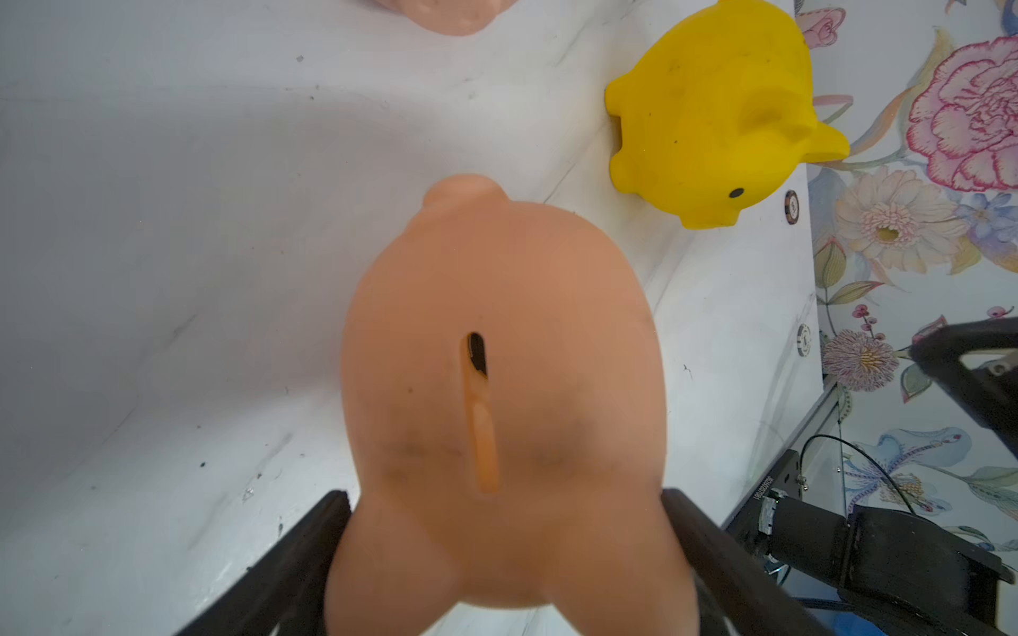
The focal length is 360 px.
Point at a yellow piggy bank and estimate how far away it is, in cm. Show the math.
Pixel: (712, 102)
Opposite edges: (664, 36), (762, 199)
Apparent size = sqrt((762 - 664)^2 + (199 - 36)^2) = 190 px
True size: about 10.5 cm
Depth = focal length * true size / apparent size = 360 * 10.5 / 190 = 19.9 cm
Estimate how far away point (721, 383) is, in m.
0.35
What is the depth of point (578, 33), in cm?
23.2
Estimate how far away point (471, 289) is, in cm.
7.2
